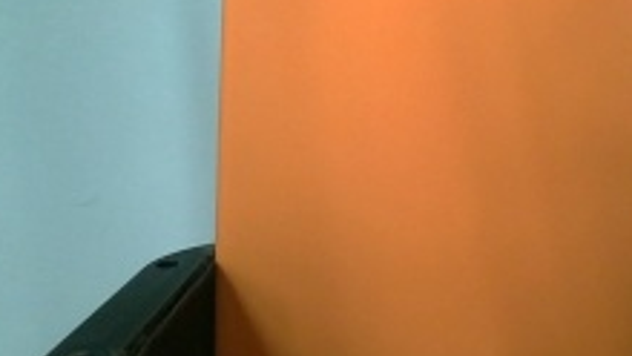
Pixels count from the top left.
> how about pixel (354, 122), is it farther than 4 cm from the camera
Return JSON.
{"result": true}
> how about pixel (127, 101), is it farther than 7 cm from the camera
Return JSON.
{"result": true}
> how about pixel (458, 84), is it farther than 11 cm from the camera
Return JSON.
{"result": false}
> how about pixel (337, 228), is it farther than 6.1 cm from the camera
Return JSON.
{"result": true}
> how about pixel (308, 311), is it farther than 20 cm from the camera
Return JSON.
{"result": false}
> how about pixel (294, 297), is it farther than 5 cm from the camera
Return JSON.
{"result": true}
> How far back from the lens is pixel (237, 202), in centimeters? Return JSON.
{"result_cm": 8.1}
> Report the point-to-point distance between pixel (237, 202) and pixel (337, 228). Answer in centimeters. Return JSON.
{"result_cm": 1.3}
